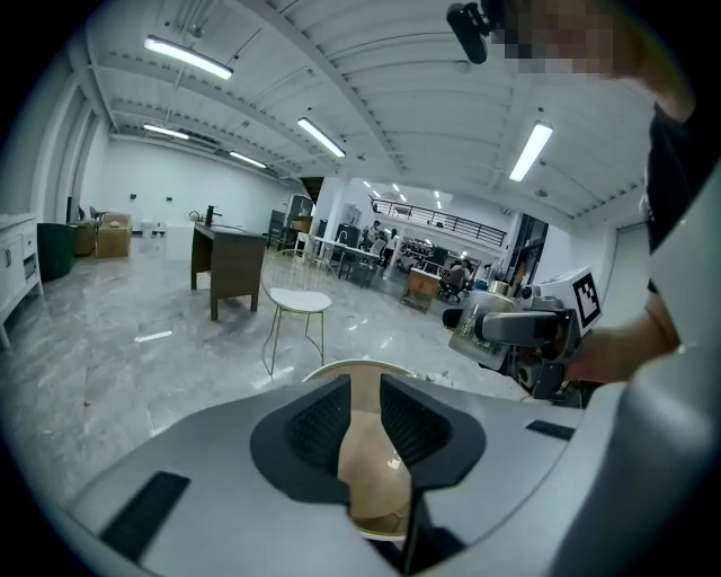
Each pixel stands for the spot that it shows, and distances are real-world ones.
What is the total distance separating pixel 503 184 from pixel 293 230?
538.9cm

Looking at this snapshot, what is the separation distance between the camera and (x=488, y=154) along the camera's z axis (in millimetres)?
1885

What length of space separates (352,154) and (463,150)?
8.177ft

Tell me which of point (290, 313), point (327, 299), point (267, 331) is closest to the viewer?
point (327, 299)

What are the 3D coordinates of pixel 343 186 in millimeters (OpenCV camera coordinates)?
(-553, -2802, 4153)

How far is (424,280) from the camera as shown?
329.1cm

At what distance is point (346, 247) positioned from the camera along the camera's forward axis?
3.936 metres

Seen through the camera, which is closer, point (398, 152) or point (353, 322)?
point (353, 322)

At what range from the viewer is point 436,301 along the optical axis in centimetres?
366.2

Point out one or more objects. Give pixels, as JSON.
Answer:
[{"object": "tabletop", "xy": [370, 472]}]

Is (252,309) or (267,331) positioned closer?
(267,331)

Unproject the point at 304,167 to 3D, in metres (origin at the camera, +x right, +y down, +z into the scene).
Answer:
(-1.844, -3.865, 4.505)

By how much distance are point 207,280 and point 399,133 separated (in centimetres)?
369.6

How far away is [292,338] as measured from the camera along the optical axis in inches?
55.74

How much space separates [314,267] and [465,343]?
158.60 inches

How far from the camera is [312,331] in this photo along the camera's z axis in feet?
5.348

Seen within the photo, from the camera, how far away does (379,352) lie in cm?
164.9

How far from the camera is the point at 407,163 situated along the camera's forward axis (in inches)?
124.50
